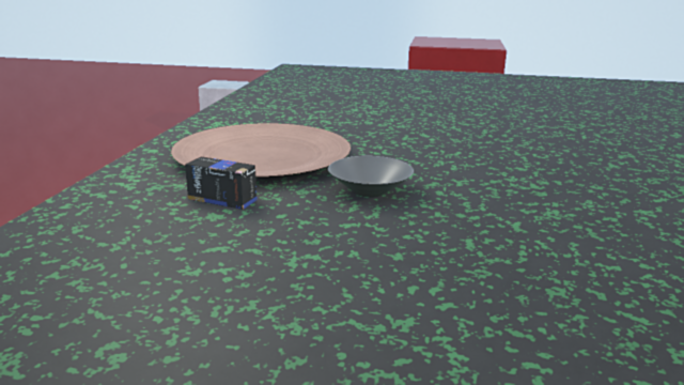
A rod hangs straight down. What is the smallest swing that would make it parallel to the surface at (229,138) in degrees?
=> 75 degrees
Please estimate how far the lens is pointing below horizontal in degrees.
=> 21 degrees
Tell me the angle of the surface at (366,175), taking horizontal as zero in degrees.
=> 39 degrees
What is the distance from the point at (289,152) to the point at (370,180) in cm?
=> 16.5 centimetres
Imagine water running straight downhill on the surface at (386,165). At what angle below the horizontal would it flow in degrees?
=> 44 degrees
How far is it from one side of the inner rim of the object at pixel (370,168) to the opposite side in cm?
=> 10.2 centimetres
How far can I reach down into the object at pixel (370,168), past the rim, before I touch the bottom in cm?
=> 2.6 centimetres
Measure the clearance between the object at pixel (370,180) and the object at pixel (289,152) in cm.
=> 2.3 centimetres
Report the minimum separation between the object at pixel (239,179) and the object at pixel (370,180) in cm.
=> 8.9 centimetres
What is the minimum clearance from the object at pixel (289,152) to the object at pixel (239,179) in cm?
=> 2.1 centimetres
